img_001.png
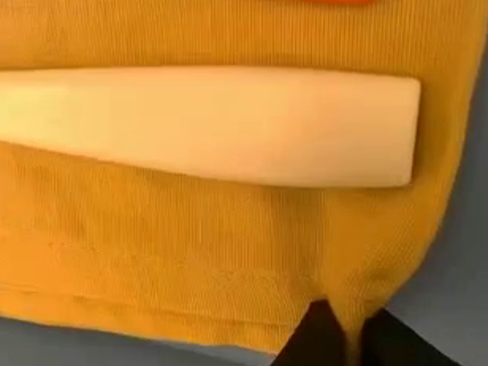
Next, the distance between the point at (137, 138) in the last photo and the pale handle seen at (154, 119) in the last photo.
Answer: 6 mm
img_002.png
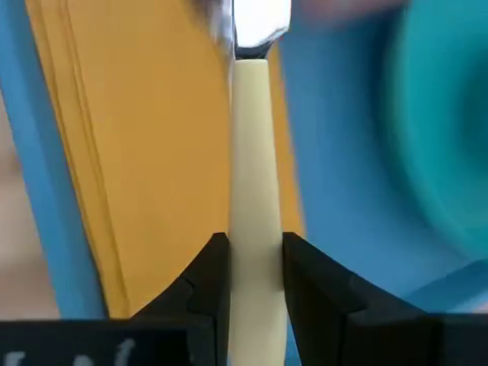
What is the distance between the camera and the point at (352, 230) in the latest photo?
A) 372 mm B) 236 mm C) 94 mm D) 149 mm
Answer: B)
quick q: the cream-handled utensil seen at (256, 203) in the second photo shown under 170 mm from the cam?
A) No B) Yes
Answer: B)
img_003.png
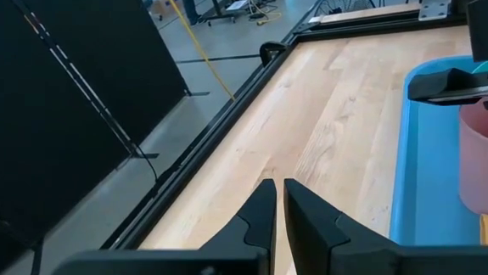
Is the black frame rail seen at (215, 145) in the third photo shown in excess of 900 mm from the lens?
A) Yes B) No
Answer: B)
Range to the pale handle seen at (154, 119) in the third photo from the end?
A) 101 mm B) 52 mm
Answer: A)
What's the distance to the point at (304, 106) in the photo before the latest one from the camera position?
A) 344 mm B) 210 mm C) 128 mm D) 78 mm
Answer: B)
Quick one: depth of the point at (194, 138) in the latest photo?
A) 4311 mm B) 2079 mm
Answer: B)
